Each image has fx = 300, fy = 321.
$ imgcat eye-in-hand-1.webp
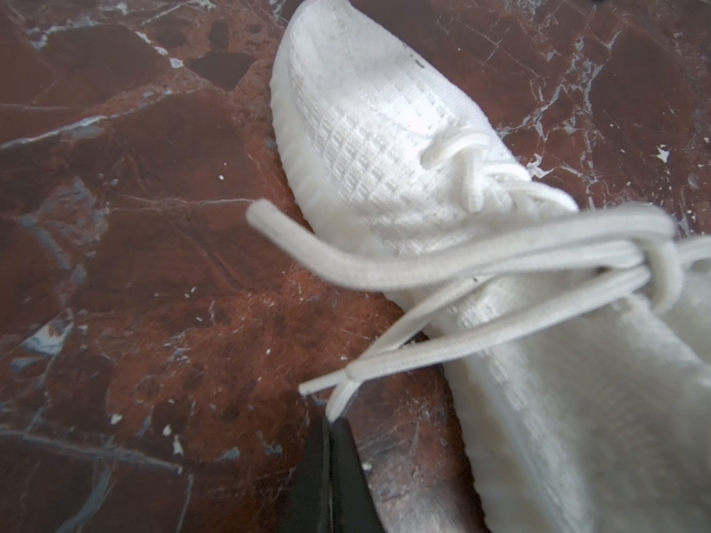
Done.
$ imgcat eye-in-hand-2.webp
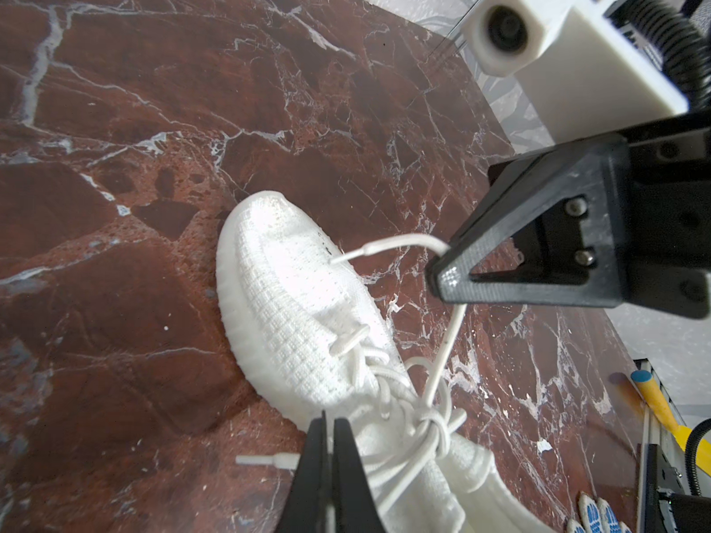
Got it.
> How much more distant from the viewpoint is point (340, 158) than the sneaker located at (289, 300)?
Relative to the camera, point (340, 158) is deeper than the sneaker located at (289, 300) by 127 mm.
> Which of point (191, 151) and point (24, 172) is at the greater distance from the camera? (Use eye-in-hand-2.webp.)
Given point (191, 151) and point (24, 172), the farther one from the lens is point (191, 151).
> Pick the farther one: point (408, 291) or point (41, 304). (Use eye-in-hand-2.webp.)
Seen from the camera, of point (408, 291) and point (41, 304) the further one is point (408, 291).
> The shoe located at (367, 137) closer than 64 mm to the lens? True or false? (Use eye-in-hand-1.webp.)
false
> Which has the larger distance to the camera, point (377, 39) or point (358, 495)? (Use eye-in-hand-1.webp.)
Of point (377, 39) and point (358, 495), the one sitting further away is point (377, 39).
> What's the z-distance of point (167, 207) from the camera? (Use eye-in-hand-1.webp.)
The depth of point (167, 207) is 111 mm.
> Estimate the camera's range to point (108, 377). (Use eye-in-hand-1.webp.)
Measured from the camera, point (108, 377) is 89 mm away.
